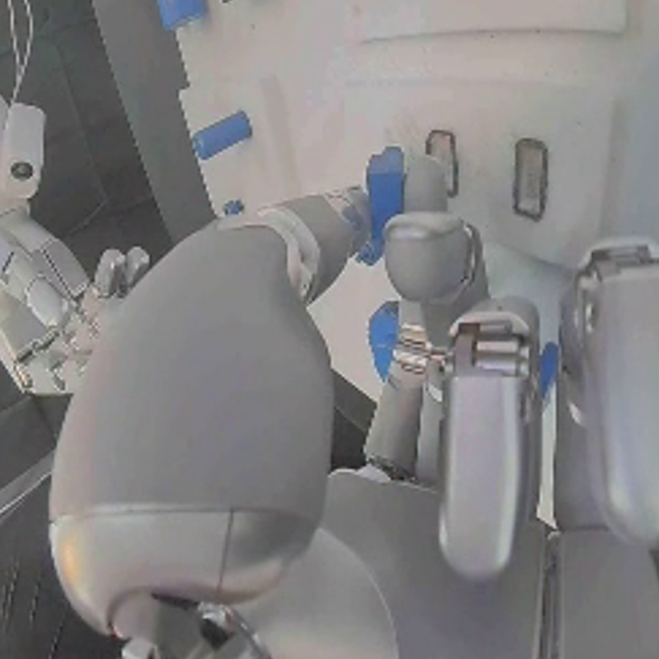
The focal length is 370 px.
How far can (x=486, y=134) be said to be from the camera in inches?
4.49

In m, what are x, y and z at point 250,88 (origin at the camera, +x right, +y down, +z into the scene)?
(-0.051, -0.119, 0.203)

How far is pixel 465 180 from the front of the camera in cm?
13.1

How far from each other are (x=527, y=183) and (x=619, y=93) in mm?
40

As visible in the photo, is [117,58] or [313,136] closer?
[313,136]

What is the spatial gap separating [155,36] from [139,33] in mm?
63

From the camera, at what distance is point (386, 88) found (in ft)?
0.460

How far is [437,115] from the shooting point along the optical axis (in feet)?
0.414

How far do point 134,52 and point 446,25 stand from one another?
474 mm

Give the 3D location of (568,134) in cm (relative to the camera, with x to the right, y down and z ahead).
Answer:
(7.5, -4.7, 9.2)

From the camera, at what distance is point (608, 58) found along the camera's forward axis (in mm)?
75

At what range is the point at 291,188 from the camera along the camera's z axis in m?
0.231

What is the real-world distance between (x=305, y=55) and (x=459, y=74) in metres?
0.093

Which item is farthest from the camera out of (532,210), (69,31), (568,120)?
(69,31)

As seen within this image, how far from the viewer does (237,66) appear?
221mm

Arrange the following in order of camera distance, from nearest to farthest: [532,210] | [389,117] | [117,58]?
[532,210] < [389,117] < [117,58]

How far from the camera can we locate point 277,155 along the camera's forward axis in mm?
219

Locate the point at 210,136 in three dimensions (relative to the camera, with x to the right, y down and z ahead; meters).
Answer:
(-0.076, -0.094, 0.207)

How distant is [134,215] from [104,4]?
767 millimetres

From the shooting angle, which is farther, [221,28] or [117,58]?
[117,58]

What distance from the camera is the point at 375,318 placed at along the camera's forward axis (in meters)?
0.226

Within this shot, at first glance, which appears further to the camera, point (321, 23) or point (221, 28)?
point (221, 28)

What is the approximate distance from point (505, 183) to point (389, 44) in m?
0.067
